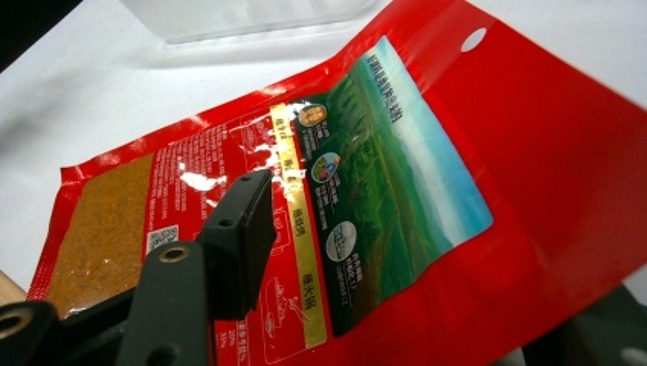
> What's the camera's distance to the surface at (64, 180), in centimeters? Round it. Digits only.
19
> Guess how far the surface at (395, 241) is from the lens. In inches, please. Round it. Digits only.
3
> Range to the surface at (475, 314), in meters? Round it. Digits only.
0.07
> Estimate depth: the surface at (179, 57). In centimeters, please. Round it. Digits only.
27
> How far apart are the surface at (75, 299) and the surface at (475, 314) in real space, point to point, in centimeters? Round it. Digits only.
15
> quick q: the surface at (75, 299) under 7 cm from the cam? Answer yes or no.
no
